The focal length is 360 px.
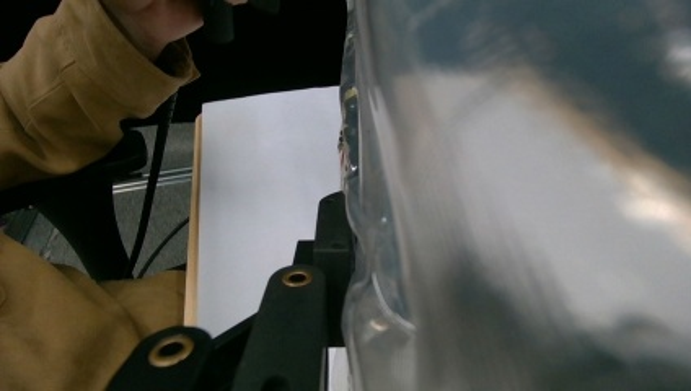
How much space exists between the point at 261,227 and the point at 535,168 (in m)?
0.269

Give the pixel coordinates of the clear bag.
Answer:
(504, 202)

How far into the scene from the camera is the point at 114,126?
38.8 centimetres

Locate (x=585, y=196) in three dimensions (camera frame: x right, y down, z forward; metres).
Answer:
(0.147, 0.000, 0.214)

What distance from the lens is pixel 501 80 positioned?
0.240m

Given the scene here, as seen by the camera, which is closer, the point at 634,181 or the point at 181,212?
the point at 634,181

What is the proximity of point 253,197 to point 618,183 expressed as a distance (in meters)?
0.339

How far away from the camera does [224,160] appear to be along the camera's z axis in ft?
1.512

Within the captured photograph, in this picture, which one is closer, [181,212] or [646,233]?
[646,233]

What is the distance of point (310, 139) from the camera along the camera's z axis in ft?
1.597

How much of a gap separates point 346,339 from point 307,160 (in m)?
0.393

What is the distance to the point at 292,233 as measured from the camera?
37.6cm

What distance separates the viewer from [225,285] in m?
0.334

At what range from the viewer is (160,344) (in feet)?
0.180

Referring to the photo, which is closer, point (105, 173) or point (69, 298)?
point (69, 298)

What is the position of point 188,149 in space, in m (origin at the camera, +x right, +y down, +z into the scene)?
(-0.673, -0.200, 1.517)

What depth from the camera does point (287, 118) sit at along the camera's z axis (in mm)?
522

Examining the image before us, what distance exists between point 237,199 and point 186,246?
2.848 ft
